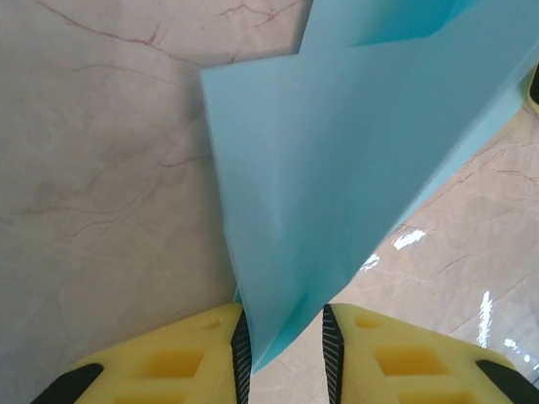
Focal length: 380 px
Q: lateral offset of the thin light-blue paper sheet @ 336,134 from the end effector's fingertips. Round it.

Should be 1 cm to the right.

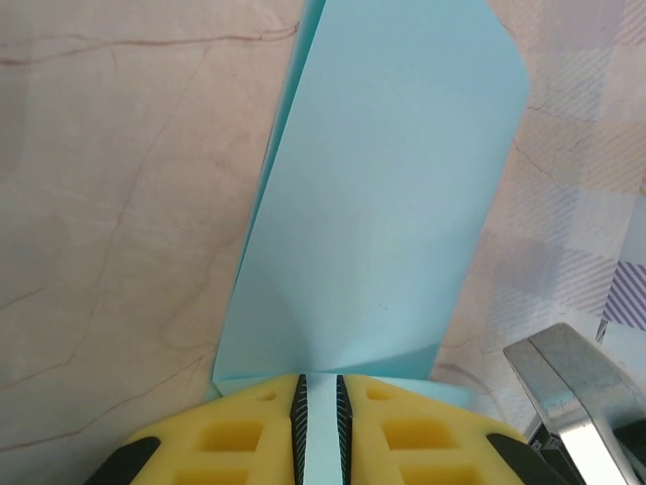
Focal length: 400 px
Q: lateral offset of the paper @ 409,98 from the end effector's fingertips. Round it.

Should be 2 cm to the right.

